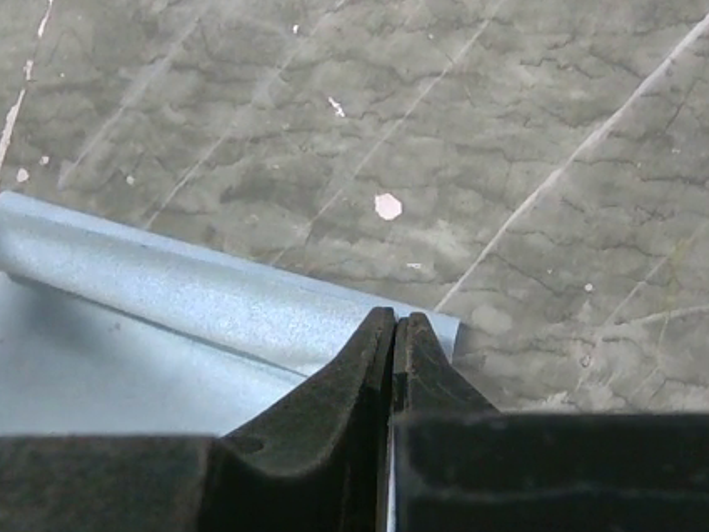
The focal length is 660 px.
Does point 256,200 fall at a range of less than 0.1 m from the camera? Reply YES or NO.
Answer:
NO
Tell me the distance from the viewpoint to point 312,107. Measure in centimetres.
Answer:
17.7 cm
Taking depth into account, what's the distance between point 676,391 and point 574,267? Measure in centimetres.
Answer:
3.9 cm
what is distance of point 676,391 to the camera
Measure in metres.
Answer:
0.154 m
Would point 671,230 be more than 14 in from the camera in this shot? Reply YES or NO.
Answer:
NO
